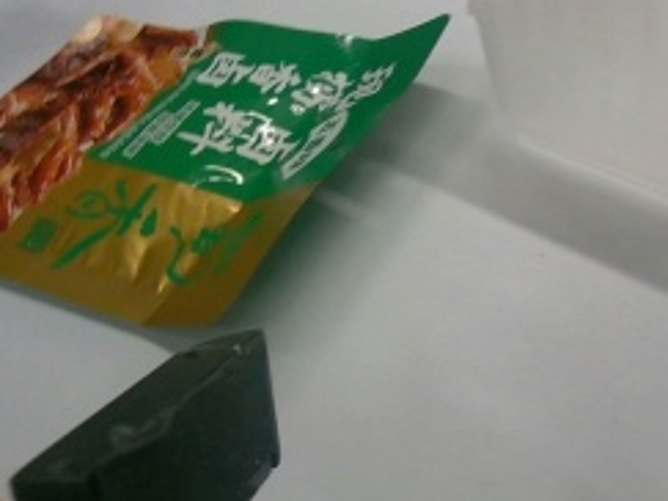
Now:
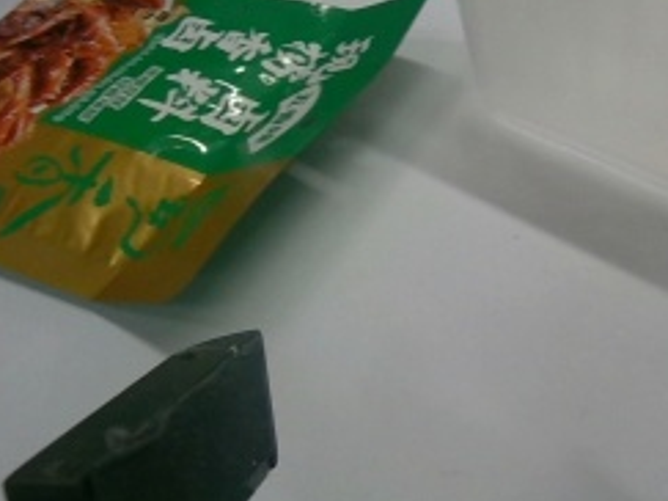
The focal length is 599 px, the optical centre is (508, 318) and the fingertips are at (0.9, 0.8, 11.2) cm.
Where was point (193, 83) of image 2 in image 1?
[228, 116]
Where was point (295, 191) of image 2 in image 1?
[327, 217]
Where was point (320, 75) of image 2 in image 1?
[347, 103]
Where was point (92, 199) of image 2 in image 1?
[138, 230]
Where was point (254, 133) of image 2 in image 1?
[287, 161]
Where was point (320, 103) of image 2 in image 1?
[346, 128]
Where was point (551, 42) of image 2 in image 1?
[572, 67]
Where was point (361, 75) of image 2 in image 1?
[385, 100]
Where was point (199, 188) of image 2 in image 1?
[237, 215]
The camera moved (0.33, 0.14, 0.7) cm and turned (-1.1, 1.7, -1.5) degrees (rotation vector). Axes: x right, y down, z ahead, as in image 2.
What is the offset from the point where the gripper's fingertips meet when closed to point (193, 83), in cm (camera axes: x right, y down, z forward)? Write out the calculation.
Match in image 1: (228, 116)
Lens distortion: small
Corrected for the turn = (228, 116) rotated by (1.1, -1.7, 1.5) degrees = (210, 92)
Disparity in x = 210 - 193 = 17 px
Pixels from centre = 210 - 508 = -298 px
Depth = (focal length · move right - pixels from centre · move ahead) / disparity = (599 · 0.33 - (-298) · 0.7) / 17 = (197.67 - (-208.6)) / 17 = 406.27 / 17 = 23.9 cm
Right of the camera = (x - centre x) · depth / focal length = (193 - 508) · 23.9 / 599 = -12.6 cm
Down from the camera = (y - centre y) · depth / focal length = (83 - 318) · 23.9 / 599 = -9.4 cm
From the fingertips = (right, down, depth) - fingertips = (-12.6, -9.4, 23.9) - (0.9, 0.8, 11.2) = (-13.5, -10.2, 12.7) cm
Between the fingers? no
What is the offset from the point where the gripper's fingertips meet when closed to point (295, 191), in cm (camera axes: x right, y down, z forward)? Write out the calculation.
Match in image 1: (327, 217)
Lens distortion: small
Corrected for the turn = (327, 217) rotated by (1.1, -1.7, 1.5) degrees = (310, 199)
Disparity in x = 310 - 295 = 15 px
Pixels from centre = 310 - 508 = -198 px
Depth = (focal length · move right - pixels from centre · move ahead) / disparity = (599 · 0.33 - (-198) · 0.7) / 15 = (197.67 - (-138.6)) / 15 = 336.27 / 15 = 22.4 cm
Right of the camera = (x - centre x) · depth / focal length = (295 - 508) · 22.4 / 599 = -8.0 cm
Down from the camera = (y - centre y) · depth / focal length = (191 - 318) · 22.4 / 599 = -4.7 cm
From the fingertips = (right, down, depth) - fingertips = (-8.0, -4.7, 22.4) - (0.9, 0.8, 11.2) = (-8.9, -5.5, 11.2) cm
Between the fingers? no
